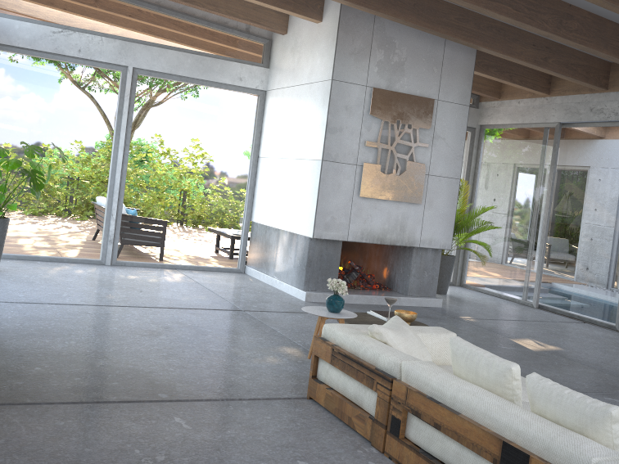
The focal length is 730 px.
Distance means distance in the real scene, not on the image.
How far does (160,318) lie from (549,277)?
6198 mm

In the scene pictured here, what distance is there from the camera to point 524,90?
11.1m

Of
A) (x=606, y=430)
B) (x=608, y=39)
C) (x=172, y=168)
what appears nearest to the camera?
(x=606, y=430)

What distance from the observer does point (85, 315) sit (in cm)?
655

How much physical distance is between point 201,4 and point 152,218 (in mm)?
2953

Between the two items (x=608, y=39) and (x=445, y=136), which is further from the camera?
(x=445, y=136)

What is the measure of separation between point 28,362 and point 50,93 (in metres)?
5.34

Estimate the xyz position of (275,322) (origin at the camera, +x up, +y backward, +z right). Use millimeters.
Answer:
(-899, -7300, -339)

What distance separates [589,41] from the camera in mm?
7889

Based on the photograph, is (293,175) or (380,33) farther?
(293,175)

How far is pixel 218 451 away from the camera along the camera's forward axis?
3.76 m

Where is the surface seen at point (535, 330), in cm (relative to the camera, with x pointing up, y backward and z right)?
(-117, -873, 271)

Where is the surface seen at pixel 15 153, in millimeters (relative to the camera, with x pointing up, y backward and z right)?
(1001, -9206, -3732)

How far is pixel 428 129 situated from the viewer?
9253 millimetres

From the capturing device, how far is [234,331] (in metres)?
6.65

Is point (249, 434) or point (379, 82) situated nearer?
point (249, 434)

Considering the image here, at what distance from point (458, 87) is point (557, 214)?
2.61 m

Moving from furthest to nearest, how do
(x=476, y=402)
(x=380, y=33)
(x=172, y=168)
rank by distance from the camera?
(x=172, y=168) > (x=380, y=33) > (x=476, y=402)

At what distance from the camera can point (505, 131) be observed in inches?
456

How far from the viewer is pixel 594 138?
32.9 feet

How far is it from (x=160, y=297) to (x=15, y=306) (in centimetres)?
166

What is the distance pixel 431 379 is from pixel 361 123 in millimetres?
5511

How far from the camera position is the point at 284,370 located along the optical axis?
5.50 meters
